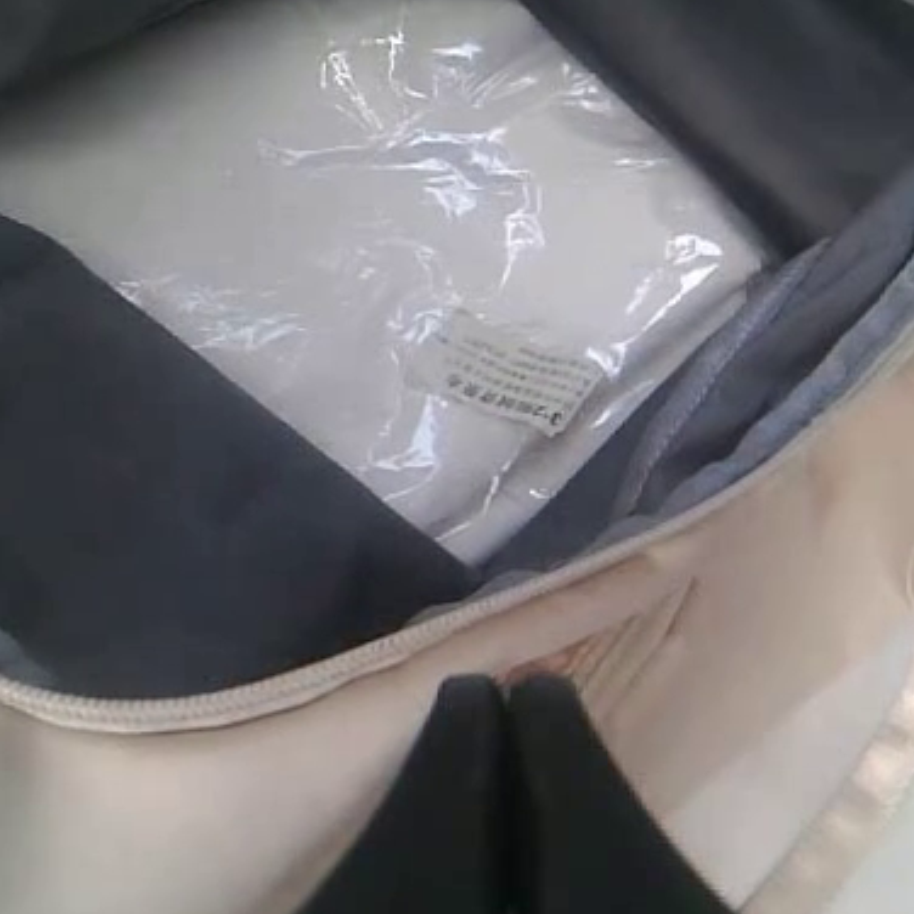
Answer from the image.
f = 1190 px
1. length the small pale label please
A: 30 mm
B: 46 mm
B
